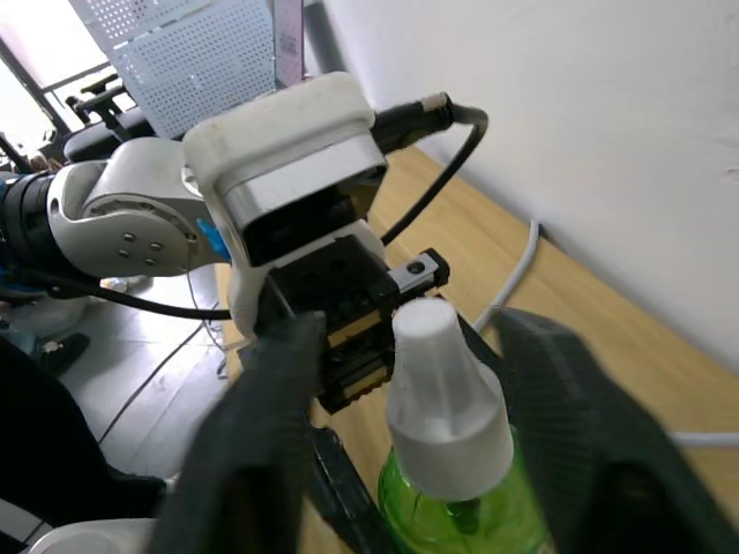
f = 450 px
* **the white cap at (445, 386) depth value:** 9.2 centimeters
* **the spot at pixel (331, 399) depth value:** 15.8 centimeters
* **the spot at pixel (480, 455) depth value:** 9.6 centimeters
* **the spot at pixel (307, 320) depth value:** 8.7 centimeters
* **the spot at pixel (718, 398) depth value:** 23.6 centimeters
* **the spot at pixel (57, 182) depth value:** 22.3 centimeters
